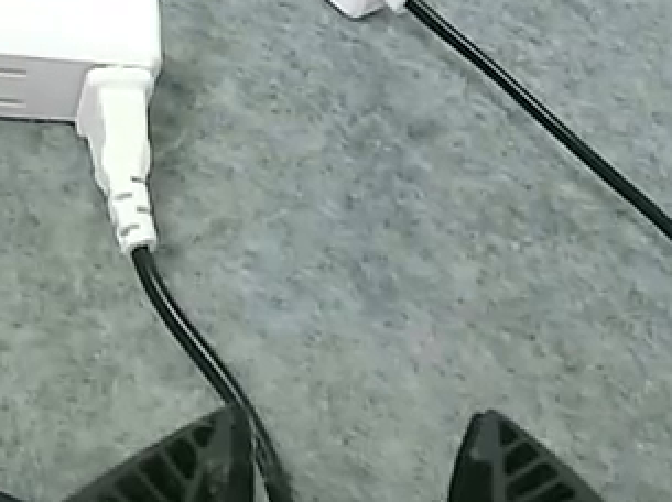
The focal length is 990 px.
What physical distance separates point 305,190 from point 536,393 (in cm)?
7.4

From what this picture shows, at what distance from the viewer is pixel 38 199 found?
0.702 ft

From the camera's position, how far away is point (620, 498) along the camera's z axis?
22.8 cm

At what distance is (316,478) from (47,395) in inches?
2.21

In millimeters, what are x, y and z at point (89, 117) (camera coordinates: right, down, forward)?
(-54, -29, 216)

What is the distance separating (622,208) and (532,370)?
0.071 meters

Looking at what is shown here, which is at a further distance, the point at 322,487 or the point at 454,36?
the point at 454,36

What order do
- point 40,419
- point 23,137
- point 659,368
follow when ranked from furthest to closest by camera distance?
point 659,368 → point 23,137 → point 40,419

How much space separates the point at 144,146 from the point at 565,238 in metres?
0.120

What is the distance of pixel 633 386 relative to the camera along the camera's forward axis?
0.249 m

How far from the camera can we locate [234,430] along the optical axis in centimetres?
11.6

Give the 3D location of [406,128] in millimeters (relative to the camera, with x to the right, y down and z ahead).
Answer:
(19, -33, 271)

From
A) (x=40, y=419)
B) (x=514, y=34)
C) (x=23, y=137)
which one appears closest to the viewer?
(x=40, y=419)

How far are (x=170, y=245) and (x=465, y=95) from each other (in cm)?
10.9

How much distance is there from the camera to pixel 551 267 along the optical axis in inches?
10.32

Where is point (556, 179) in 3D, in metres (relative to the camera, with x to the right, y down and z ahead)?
(0.063, -0.020, 0.283)

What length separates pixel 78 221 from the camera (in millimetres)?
215

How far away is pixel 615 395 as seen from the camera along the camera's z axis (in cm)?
24.5

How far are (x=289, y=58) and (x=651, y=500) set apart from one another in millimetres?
145

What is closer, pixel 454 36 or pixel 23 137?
pixel 23 137

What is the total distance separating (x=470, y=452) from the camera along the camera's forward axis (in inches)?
5.18

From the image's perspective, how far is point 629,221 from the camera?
0.284 m
